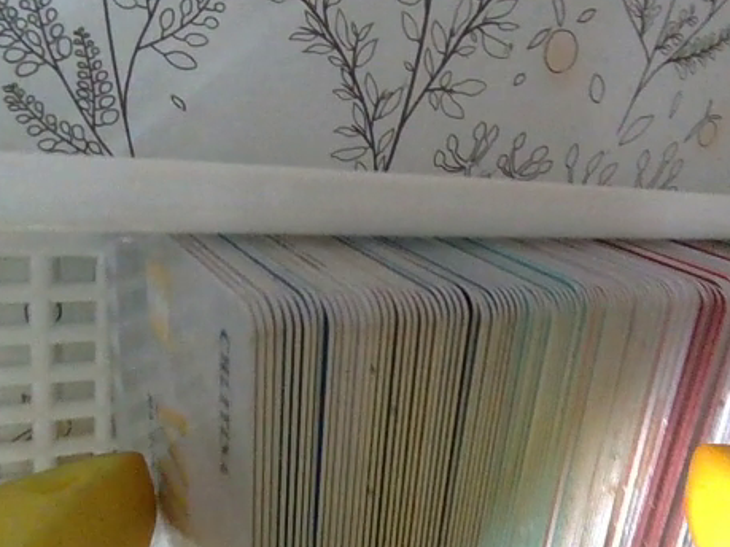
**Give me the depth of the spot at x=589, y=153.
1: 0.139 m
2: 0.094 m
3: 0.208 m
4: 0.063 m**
1: 0.139 m

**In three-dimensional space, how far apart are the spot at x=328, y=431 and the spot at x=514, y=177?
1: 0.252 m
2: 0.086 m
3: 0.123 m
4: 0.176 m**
2: 0.086 m

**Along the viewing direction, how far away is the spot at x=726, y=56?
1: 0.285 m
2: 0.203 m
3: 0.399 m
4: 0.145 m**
4: 0.145 m

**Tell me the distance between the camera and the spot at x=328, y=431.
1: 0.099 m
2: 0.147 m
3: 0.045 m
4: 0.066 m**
4: 0.066 m

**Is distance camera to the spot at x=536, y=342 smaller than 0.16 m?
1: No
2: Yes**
2: Yes

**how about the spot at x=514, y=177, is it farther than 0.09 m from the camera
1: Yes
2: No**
1: Yes

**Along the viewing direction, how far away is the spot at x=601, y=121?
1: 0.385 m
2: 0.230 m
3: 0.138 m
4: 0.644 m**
3: 0.138 m

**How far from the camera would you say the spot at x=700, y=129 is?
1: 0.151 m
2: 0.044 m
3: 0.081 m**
1: 0.151 m

